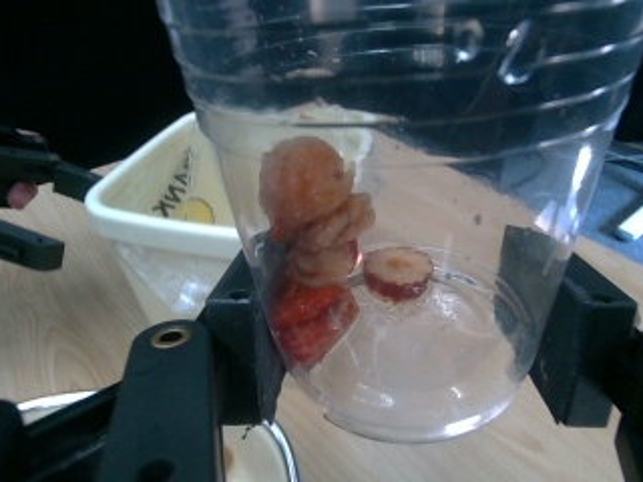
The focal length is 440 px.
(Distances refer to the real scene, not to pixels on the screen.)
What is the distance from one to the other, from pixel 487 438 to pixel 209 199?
0.291 metres

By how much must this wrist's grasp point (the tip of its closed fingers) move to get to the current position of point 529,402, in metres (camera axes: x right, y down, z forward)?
(0.136, 0.113, 0.198)

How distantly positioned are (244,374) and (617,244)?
1619mm

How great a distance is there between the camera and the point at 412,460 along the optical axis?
284mm

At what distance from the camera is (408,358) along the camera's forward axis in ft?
0.234

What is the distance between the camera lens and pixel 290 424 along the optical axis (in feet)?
1.011

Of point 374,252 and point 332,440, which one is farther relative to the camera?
point 332,440

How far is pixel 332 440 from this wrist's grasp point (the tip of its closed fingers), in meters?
0.227

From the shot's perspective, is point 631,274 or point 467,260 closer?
point 467,260

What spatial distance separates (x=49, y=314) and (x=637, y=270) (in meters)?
0.555

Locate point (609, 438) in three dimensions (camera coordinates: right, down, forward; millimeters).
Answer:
(200, 137, 286)

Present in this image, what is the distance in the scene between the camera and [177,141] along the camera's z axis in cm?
34.5

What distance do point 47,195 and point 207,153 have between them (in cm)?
28.3

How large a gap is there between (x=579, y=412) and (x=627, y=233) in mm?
1604

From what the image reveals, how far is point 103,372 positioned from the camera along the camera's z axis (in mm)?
348

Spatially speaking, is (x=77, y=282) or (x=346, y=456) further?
(x=77, y=282)

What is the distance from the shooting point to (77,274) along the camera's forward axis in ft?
1.426

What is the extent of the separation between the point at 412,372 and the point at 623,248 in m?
1.601

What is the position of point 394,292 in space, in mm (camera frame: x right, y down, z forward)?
(11, 8, 65)

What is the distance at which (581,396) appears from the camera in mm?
73

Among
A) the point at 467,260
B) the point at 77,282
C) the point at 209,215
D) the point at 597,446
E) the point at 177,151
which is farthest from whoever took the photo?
the point at 77,282

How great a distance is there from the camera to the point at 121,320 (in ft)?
1.274

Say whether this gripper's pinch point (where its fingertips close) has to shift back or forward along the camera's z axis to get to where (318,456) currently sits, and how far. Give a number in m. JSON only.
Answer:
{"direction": "forward", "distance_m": 0.178}

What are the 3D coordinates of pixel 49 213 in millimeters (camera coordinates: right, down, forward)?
(-305, -31, 513)

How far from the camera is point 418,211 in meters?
0.057

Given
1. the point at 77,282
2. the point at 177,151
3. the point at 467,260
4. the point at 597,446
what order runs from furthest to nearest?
the point at 77,282, the point at 177,151, the point at 597,446, the point at 467,260

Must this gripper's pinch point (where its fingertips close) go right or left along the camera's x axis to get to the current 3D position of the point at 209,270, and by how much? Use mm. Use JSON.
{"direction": "left", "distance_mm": 81}
